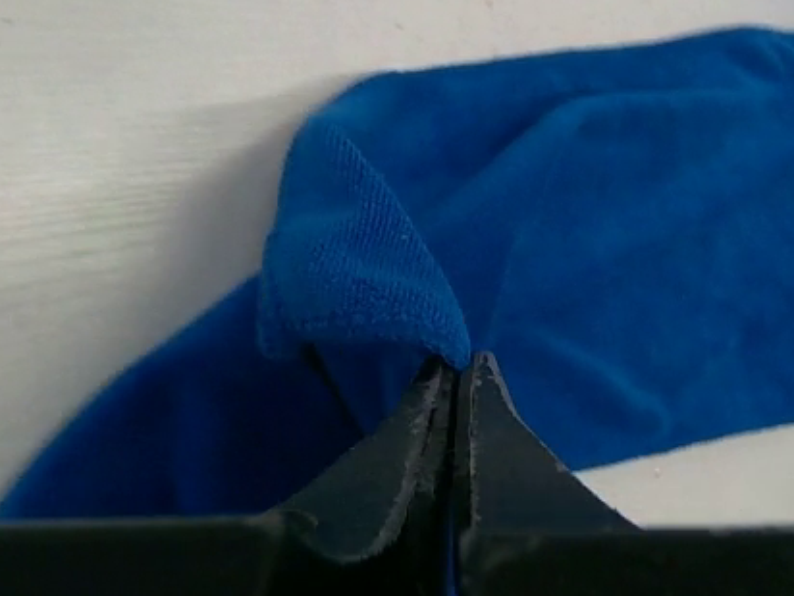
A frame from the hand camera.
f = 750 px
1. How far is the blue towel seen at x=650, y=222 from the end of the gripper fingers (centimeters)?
17.2 centimeters
